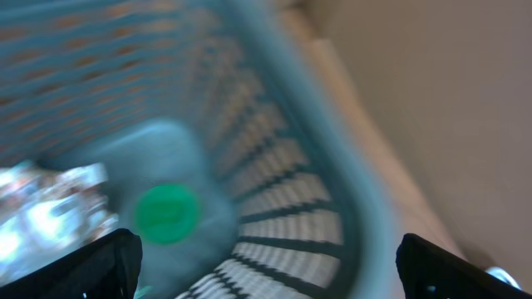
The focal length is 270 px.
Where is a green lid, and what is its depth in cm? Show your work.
Position in the image: (167, 213)
Endpoints: (135, 214), (199, 214)
Apparent size = 199 - 135 = 64 px
Actual size: about 8.3 cm
Depth = focal length * actual size / apparent size = 270 * 8.3 / 64 = 35.0 cm
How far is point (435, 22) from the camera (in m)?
0.438
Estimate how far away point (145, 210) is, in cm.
36.6
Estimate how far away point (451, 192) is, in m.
0.539
